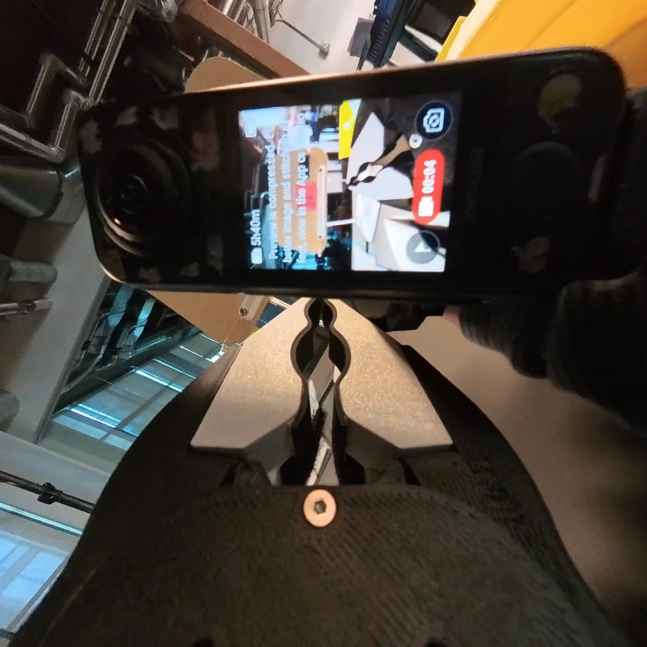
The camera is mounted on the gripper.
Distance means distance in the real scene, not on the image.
The distance from the point at x=585, y=32 to the point at x=32, y=387 is 3.96 m.
The distance from the point at x=329, y=5 to the point at x=238, y=144 is 6.01 m.
The distance from the point at x=71, y=253 to the point at x=124, y=369 is 2.95 m.
The nearer to the camera, of the point at x=124, y=369 and the point at x=32, y=387, is the point at x=32, y=387.
Relative to the camera, the point at x=71, y=253 sits at a depth of 2.48 m.
The depth of the point at x=329, y=5 is 3.94 m.
Seen from the camera, the point at x=23, y=336 lies at a depth of 2.55 m.
